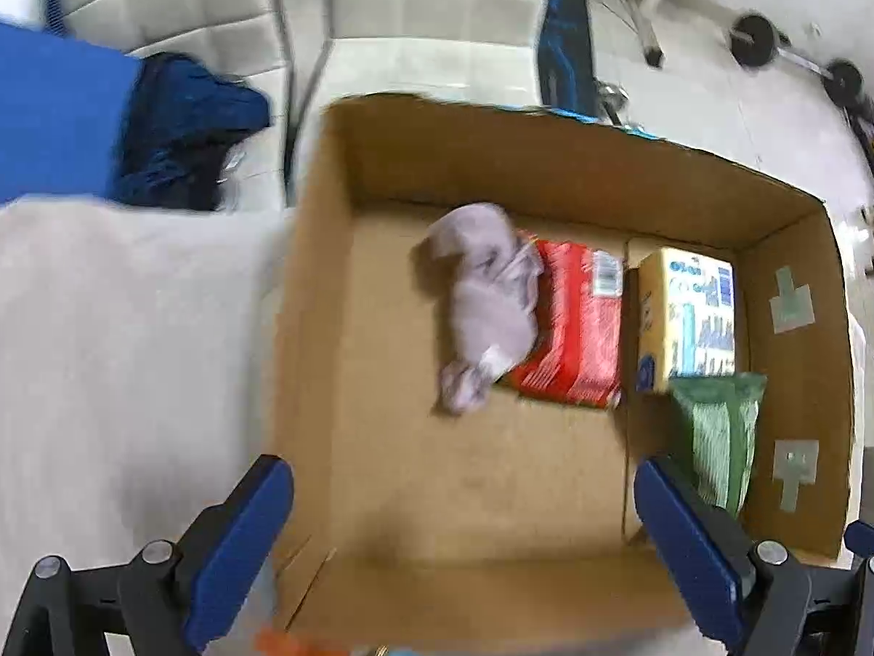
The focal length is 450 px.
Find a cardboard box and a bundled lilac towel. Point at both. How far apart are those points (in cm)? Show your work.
Cardboard box: pixel (484, 530), depth ≈ 26.4 cm
Bundled lilac towel: pixel (496, 287), depth ≈ 25.5 cm
Difference across the image ≈ 15.2 cm
Depth difference = 26.4 − 25.5 = 0.9 cm
Straight-line distance = √(difference across the image² + depth difference²) = √(15.2² + 0.9²) = 15.2 cm
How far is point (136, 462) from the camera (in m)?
0.238
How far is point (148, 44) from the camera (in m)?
0.505
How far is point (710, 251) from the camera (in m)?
0.330
